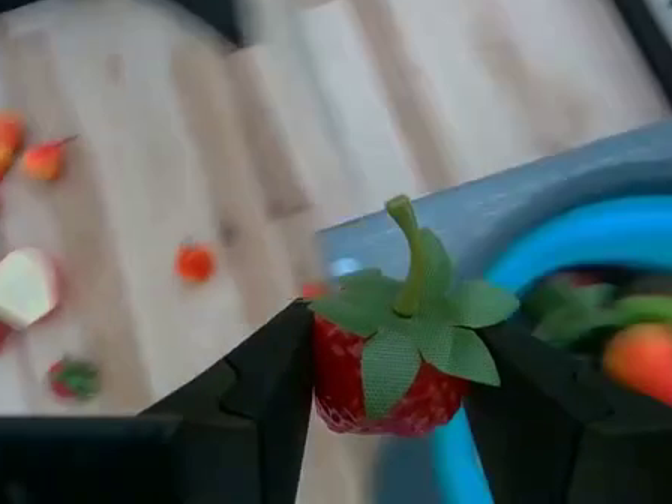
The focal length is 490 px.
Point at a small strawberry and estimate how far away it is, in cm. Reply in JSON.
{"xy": [74, 374], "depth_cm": 36.5}
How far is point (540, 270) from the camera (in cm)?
22.7
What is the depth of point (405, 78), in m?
0.439
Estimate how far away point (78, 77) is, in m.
0.452
